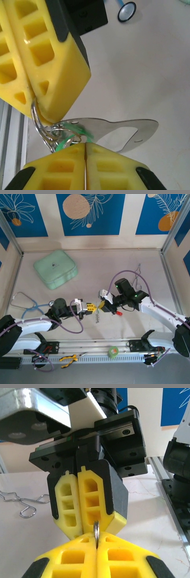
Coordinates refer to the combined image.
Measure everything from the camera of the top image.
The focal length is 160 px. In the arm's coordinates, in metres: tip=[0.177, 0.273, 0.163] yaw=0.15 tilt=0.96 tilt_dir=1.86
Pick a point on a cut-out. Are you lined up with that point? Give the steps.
Cut-out: at (128, 132)
Where the gripper would land if lowered vertically: (104, 165)
Offset right in the image ≈ 0.038 m
Offset up in the image ≈ 0.046 m
Image right, in the arm's axes = (cos(yaw), sin(yaw)) = (cos(0.15), sin(0.15)) = (0.989, 0.149)
Image up, in the arm's axes = (-sin(yaw), cos(yaw)) = (-0.149, 0.989)
Move = offset right * image right + offset up * image up = 0.038 * (0.989, 0.149) + 0.046 * (-0.149, 0.989) = (0.031, 0.051) m
Target = tip + move = (0.177, 0.273) + (0.031, 0.051) = (0.208, 0.324) m
Length of the move = sqrt(0.031^2 + 0.051^2) = 0.060 m
Lined up (within 0.02 m)? 0.060 >= 0.02, so no
